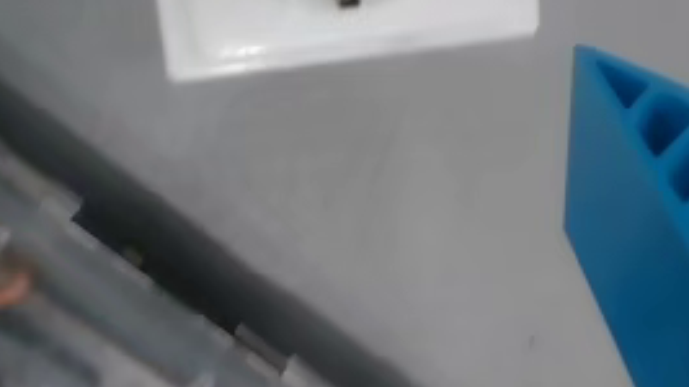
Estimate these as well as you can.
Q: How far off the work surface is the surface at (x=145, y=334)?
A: 1.6cm.
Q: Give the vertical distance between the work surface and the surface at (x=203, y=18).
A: 5.0cm.
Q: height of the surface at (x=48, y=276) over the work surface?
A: 1.7cm.
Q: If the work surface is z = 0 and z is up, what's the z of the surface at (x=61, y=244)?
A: 1.5cm.
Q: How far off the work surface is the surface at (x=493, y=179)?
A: 0.0cm.
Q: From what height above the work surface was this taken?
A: 28.1cm.
